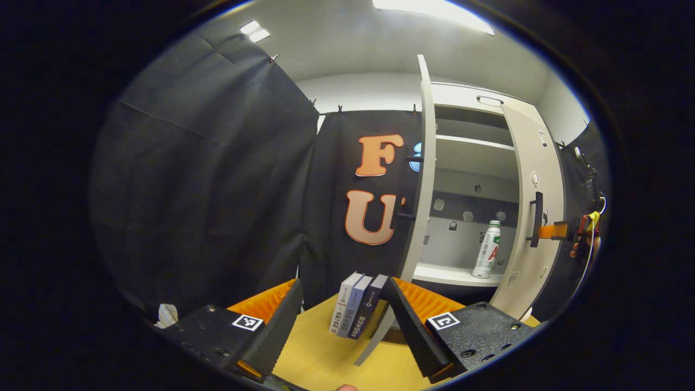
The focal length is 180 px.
### Depth estimate for the point at (288, 173), please. Answer in a sentence.
I'd say 83.8 cm.

### Okay, how far behind the point at (277, 102) does the point at (328, 226) sit? Tell me briefly.
About 37.8 cm further away.

### Check whether the white bottle at pixel (487, 250) lies at a greater depth than the point at (340, 169). Write 1 for yes and 0 for no.
0

### How far back is the point at (280, 113) relative to the point at (462, 241), as seen by the camera? Tell me briefly.
Around 12.9 cm, I think.

### Quick one: depth of the point at (355, 67)? Tell me briefly.
Maybe 141.0 cm.

### How far does the point at (462, 241) sit from the point at (277, 102)? Tell me briefly.
About 109.0 cm.

